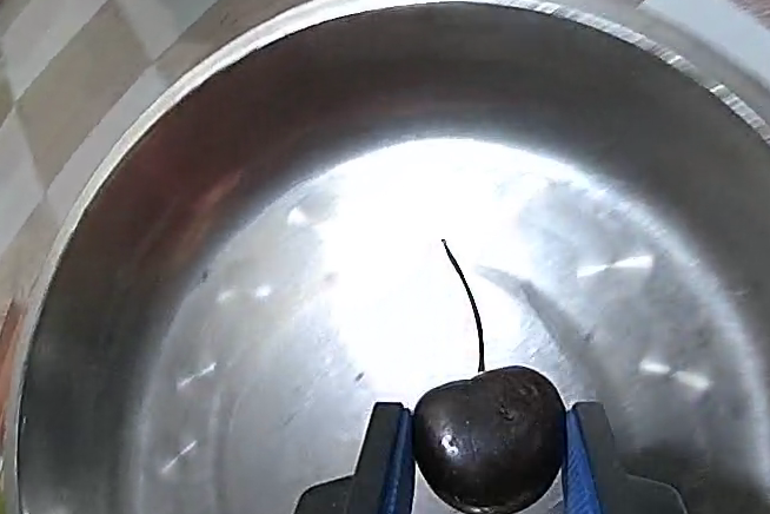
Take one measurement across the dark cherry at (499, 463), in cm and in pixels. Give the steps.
Actual size ≈ 2.5 cm
Opposite edges: (471, 376), (515, 512)
Apparent size = √((515 - 471)² + (512 - 376)²) = 143 px
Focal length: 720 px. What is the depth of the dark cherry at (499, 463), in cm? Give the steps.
Depth = focal length × actual size / apparent size = 720 × 2.5 / 143 = 12.6 cm
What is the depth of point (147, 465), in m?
0.195
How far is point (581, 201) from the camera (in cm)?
17.3
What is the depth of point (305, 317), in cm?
19.2
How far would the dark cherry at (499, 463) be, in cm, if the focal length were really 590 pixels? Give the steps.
Depth = focal length × actual size / apparent size = 590 × 2.5 / 143 = 10.3 cm
